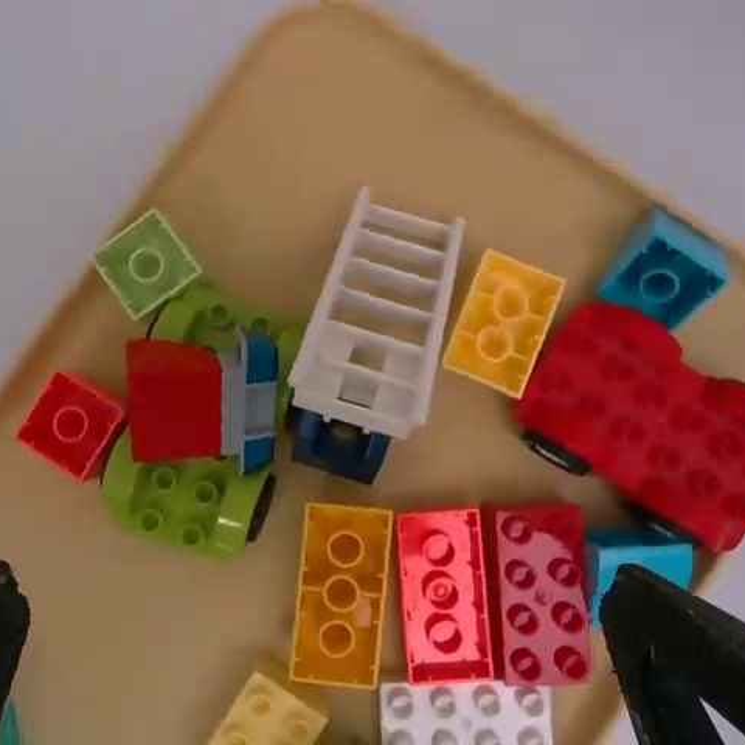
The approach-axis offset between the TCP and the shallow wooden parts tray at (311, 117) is 20.8 cm.
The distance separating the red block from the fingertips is 15.2 cm.
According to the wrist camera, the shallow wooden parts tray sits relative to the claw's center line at 5.9 cm up.
